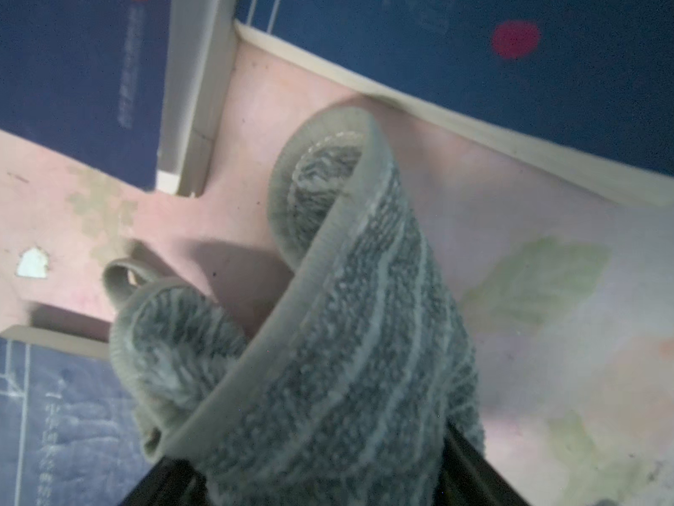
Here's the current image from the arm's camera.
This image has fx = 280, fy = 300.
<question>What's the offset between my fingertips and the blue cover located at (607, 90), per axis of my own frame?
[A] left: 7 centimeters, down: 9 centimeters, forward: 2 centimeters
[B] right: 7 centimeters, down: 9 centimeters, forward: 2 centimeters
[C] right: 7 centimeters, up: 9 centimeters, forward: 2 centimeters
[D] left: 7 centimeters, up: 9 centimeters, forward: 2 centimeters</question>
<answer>[C] right: 7 centimeters, up: 9 centimeters, forward: 2 centimeters</answer>
